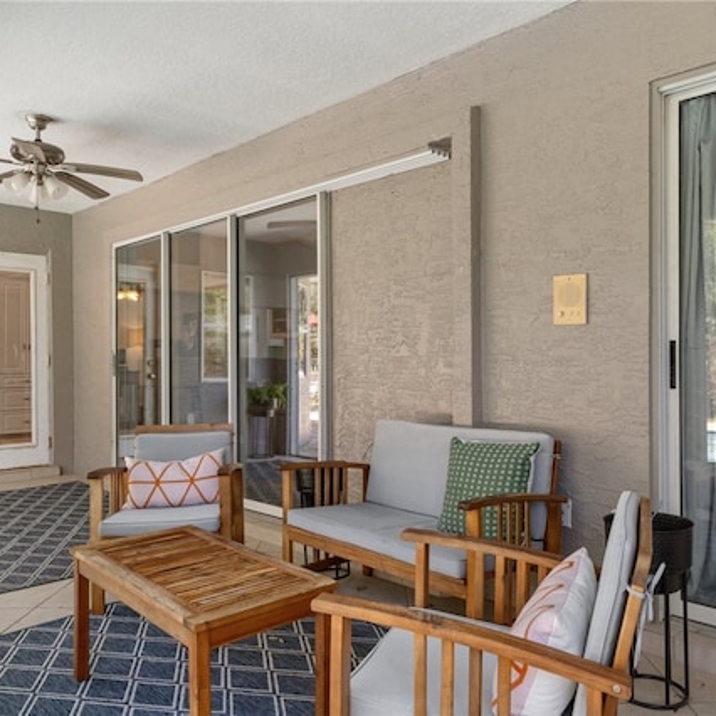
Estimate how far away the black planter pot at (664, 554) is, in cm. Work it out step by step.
Opposite edges: (604, 537), (692, 537)
Physical size ≈ 29.2 cm
Apparent size = 692 − 604 = 88 px
Focal length ≈ 650 px
Distance from the camera = focal length × physical size / apparent size = 650 × 29.2 / 88 = 215.7 cm
